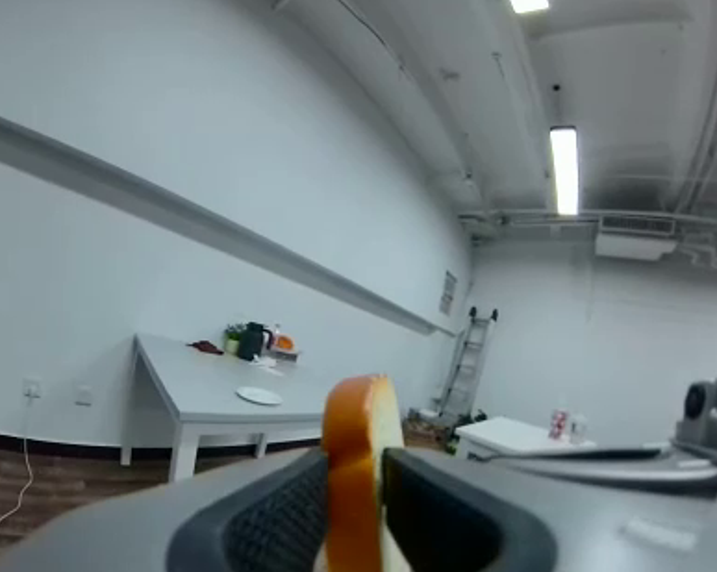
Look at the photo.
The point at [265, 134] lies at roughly 152 centimetres from the camera.
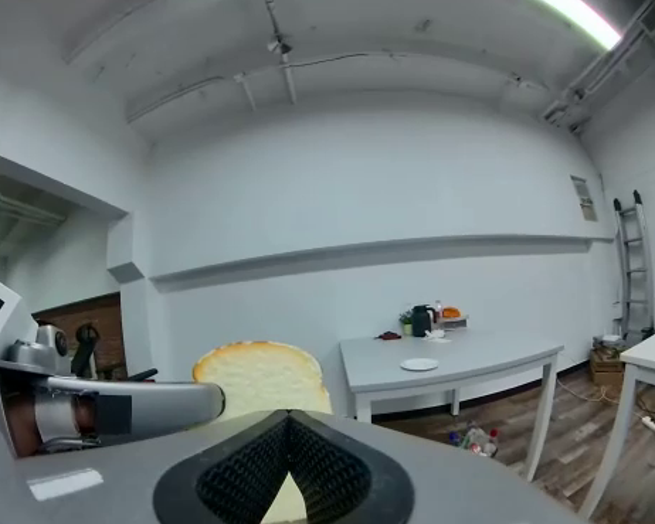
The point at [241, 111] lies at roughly 185 centimetres from the camera.
